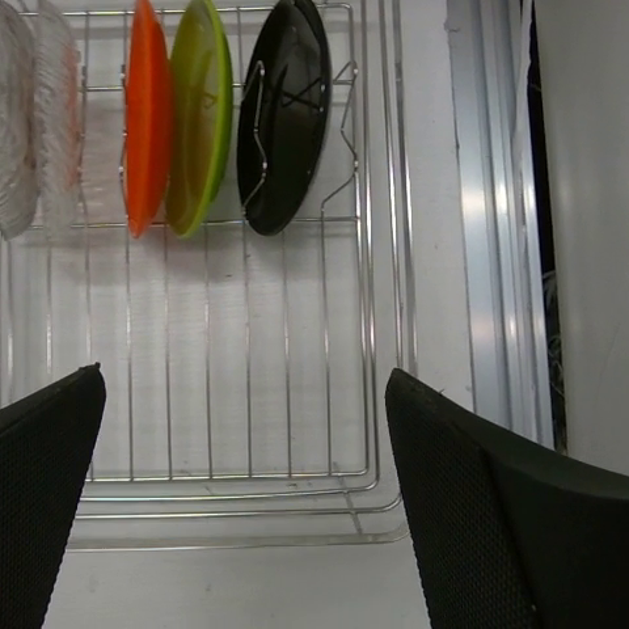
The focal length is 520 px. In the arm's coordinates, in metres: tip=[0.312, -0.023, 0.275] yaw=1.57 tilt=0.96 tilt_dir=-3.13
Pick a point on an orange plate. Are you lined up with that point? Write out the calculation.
Orange plate: pixel (150, 105)
Where the gripper would land, going straight down: (261, 365)
Error right in the image ~ -0.058 m
Error up in the image ~ 0.140 m
Image right, in the arm's axes = (cos(yaw), sin(yaw)) = (cos(1.57), sin(1.57)) = (0.001, 1.000)
Image up, in the arm's axes = (-sin(yaw), cos(yaw)) = (-1.000, 0.001)
Move = error right * image right + error up * image up = -0.058 * (0.001, 1.000) + 0.140 * (-1.000, 0.001) = (-0.140, -0.058) m
Goal = tip + move = (0.312, -0.023) + (-0.140, -0.058) = (0.172, -0.081) m
Distance to move = sqrt((-0.140)**2 + (-0.058)**2) = 0.152 m
Lined up (within 0.02 m)? 0.152 >= 0.02, so no
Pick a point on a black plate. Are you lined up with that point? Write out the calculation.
Black plate: pixel (292, 45)
Where the gripper would land, going straight down: (261, 365)
Error right in the image ~ 0.019 m
Error up in the image ~ 0.196 m
Image right, in the arm's axes = (cos(yaw), sin(yaw)) = (cos(1.57), sin(1.57)) = (0.001, 1.000)
Image up, in the arm's axes = (-sin(yaw), cos(yaw)) = (-1.000, 0.001)
Move = error right * image right + error up * image up = 0.019 * (0.001, 1.000) + 0.196 * (-1.000, 0.001) = (-0.196, 0.019) m
Goal = tip + move = (0.312, -0.023) + (-0.196, 0.019) = (0.116, -0.004) m
Distance to move = sqrt((-0.196)**2 + 0.019**2) = 0.197 m
Lined up (within 0.02 m)? 0.197 >= 0.02, so no
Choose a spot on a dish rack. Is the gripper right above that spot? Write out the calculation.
Dish rack: pixel (245, 347)
Where the gripper would land, going straight down: (261, 365)
Error right in the image ~ -0.013 m
Error up in the image ~ 0.014 m
Image right, in the arm's axes = (cos(yaw), sin(yaw)) = (cos(1.57), sin(1.57)) = (0.001, 1.000)
Image up, in the arm's axes = (-sin(yaw), cos(yaw)) = (-1.000, 0.001)
Move = error right * image right + error up * image up = -0.013 * (0.001, 1.000) + 0.014 * (-1.000, 0.001) = (-0.014, -0.013) m
Goal = tip + move = (0.312, -0.023) + (-0.014, -0.013) = (0.298, -0.036) m
Distance to move = sqrt((-0.014)**2 + (-0.013)**2) = 0.019 m
Lined up (within 0.02 m)? 0.019 < 0.02, so yes
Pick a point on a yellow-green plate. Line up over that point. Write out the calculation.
Yellow-green plate: pixel (202, 68)
Where the gripper would land, going straight down: (261, 365)
Error right in the image ~ -0.035 m
Error up in the image ~ 0.179 m
Image right, in the arm's axes = (cos(yaw), sin(yaw)) = (cos(1.57), sin(1.57)) = (0.001, 1.000)
Image up, in the arm's axes = (-sin(yaw), cos(yaw)) = (-1.000, 0.001)
Move = error right * image right + error up * image up = -0.035 * (0.001, 1.000) + 0.179 * (-1.000, 0.001) = (-0.179, -0.035) m
Goal = tip + move = (0.312, -0.023) + (-0.179, -0.035) = (0.133, -0.058) m
Distance to move = sqrt((-0.179)**2 + (-0.035)**2) = 0.182 m
Lined up to begin with (within 0.02 m)? 0.182 >= 0.02, so no
